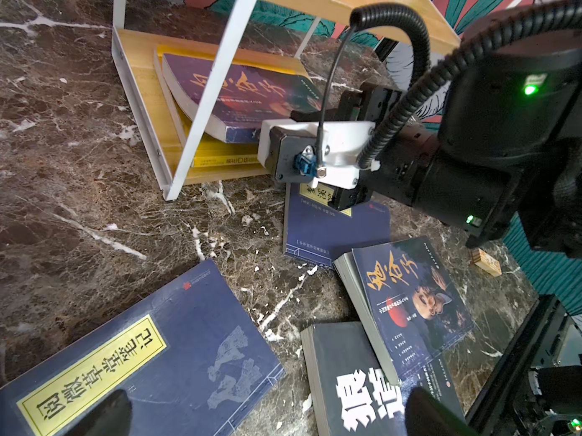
1. Imagine looking back at the camera from the far side of the scene. Would the purple book located at (234, 99) be on your right or left compared to the navy book located at (142, 381)?
left
2. For a loop over y counting down from height-1 in top-left-origin pixel coordinates, which is reached first, the purple book located at (234, 99) or the navy book located at (142, 381)?
the navy book
3. Would a hand coming straight in from the left edge of the frame pass the navy book located at (142, 381)'s horizontal position before reaching the purple book located at (234, 99)'s?
yes
